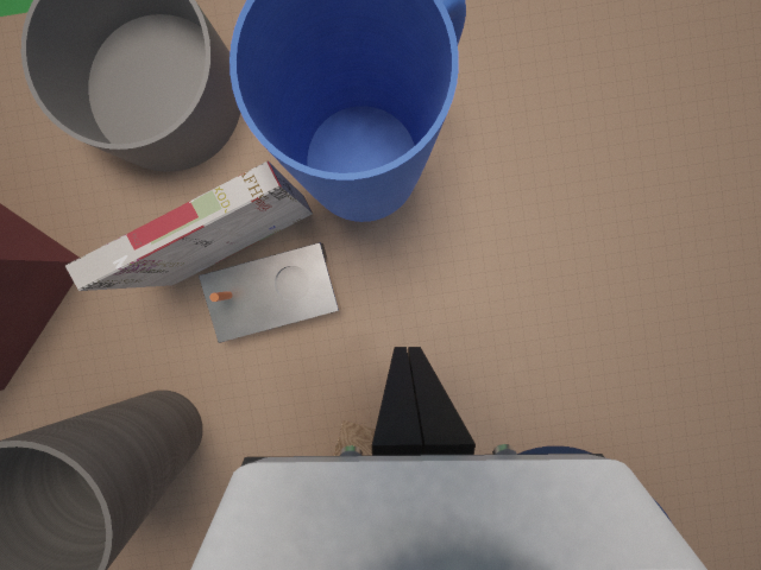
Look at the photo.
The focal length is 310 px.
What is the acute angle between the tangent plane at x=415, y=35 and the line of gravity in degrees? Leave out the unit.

0

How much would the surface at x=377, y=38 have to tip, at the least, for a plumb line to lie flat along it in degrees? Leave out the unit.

1

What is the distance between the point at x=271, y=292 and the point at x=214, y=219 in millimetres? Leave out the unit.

75

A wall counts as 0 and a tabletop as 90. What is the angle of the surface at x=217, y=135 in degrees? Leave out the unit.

1

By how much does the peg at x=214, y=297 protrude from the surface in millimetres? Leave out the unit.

19

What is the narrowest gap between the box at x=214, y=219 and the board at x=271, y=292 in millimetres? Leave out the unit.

5

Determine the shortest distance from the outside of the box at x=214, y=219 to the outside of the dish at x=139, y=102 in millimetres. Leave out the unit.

56

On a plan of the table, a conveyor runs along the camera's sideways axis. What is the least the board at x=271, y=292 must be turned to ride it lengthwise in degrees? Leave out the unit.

15

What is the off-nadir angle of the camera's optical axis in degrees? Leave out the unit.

2

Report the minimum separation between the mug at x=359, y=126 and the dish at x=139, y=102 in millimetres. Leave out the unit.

54

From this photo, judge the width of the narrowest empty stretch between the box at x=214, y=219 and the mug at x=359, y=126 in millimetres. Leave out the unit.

6

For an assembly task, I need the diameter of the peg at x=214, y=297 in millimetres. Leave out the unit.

6

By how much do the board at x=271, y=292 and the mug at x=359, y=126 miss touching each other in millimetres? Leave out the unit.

23

